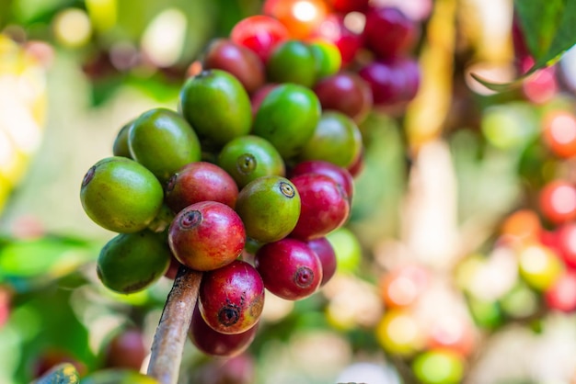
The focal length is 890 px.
How wide should I open the fingers to get around the ripe red berry @ (206,235)?
Options: 1.4 cm | 2.6 cm
1.4 cm
Quick one: depth of the coffee cherry @ (120,195)?
Options: 16.6 cm | 7.9 cm
16.6 cm
Judging from the image, how far is the ripe red berry @ (206,235) from the coffee cherry @ (120,195)? (Unit: centimetres)
2.0 cm
